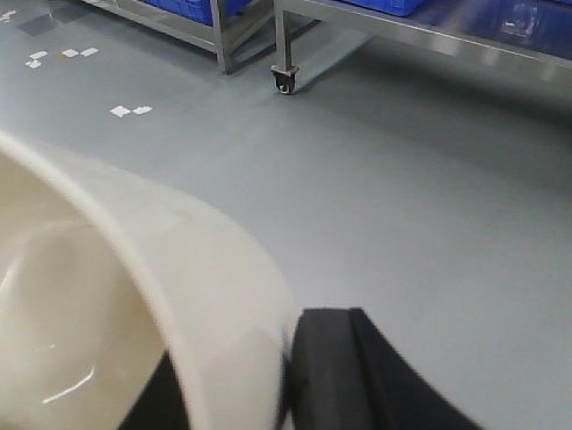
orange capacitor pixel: not in frame
estimated depth of the grey floor at 421,167: 169 cm
the surface at 59,62 distance from the surface at 7,65: 21 cm
glossy cream-white plastic bin position in the image: 195,285
